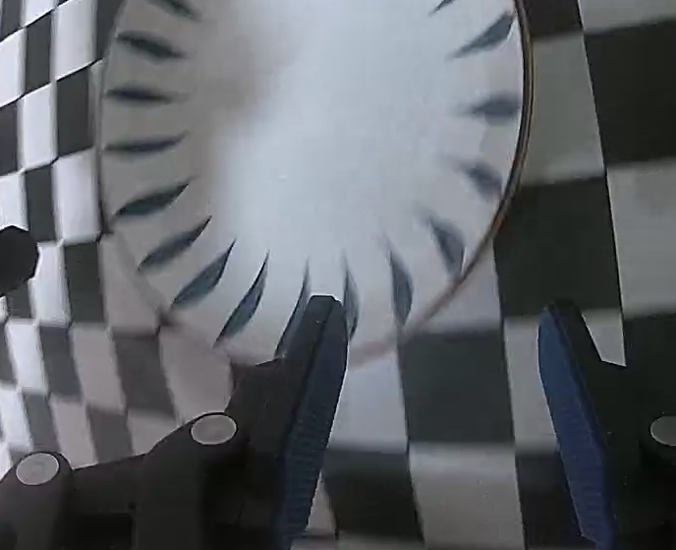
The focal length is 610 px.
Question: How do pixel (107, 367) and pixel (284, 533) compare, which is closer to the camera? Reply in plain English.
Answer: Comparing how far pixel (107, 367) and pixel (284, 533) are from the camera, the nearer is pixel (284, 533).

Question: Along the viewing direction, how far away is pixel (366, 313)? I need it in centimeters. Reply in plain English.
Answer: The distance from the camera to pixel (366, 313) is 21 centimeters.

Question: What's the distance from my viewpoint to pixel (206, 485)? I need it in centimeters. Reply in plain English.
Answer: The depth at pixel (206, 485) is 8 centimeters.

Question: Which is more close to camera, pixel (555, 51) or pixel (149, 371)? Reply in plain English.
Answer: When pixel (555, 51) and pixel (149, 371) are compared by distance to the camera, the closer is pixel (555, 51).

